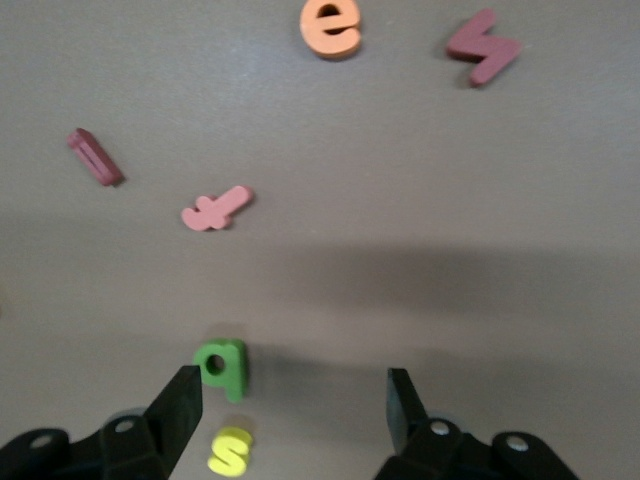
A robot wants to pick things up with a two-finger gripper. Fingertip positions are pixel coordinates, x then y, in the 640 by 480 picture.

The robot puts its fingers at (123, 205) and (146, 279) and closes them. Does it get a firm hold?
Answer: No

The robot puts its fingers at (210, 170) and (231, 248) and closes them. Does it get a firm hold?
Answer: Yes

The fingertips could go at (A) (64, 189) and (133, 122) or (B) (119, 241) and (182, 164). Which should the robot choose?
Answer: A

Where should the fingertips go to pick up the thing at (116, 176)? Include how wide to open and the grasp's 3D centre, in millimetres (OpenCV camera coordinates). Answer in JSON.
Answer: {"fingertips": [[76, 178], [122, 137]], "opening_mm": 32, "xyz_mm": [-109, -40, 187]}

